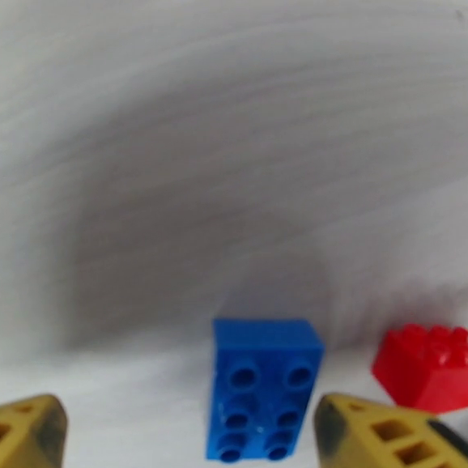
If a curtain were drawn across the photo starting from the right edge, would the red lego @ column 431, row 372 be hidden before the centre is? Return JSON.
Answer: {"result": "yes"}
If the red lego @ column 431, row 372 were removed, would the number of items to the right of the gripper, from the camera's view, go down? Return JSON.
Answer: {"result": "yes"}
